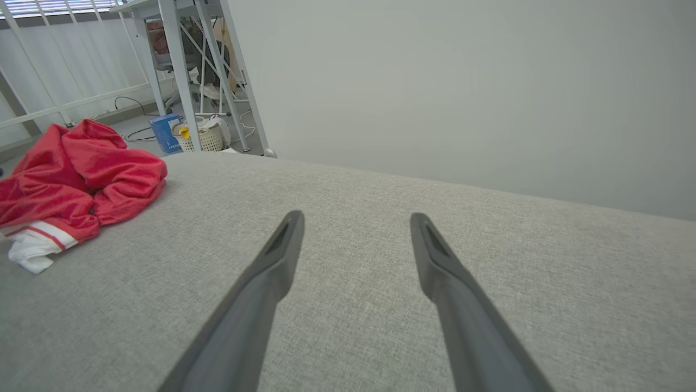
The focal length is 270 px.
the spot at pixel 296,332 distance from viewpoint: 15 centimeters
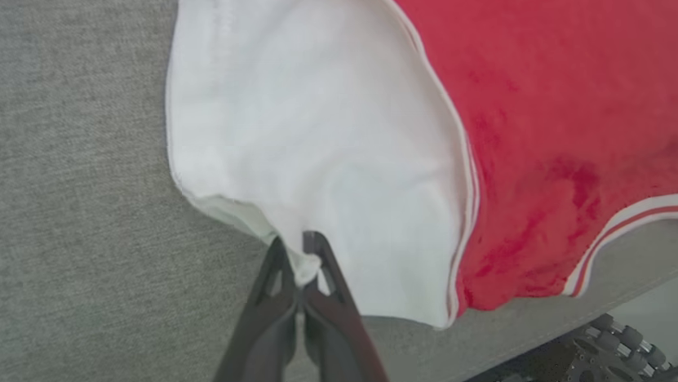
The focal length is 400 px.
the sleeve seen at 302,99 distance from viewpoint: 14 centimeters
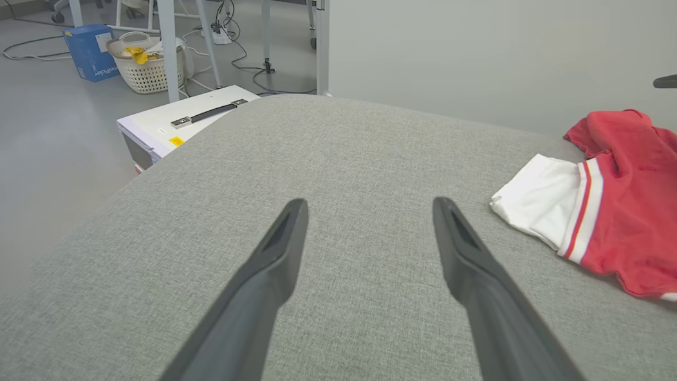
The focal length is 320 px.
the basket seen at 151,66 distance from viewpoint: 105 centimeters
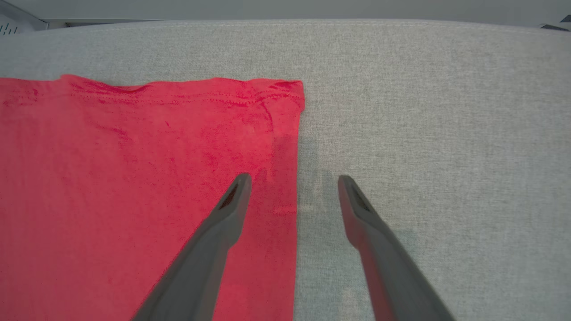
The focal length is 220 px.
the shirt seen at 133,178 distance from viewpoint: 15 centimeters
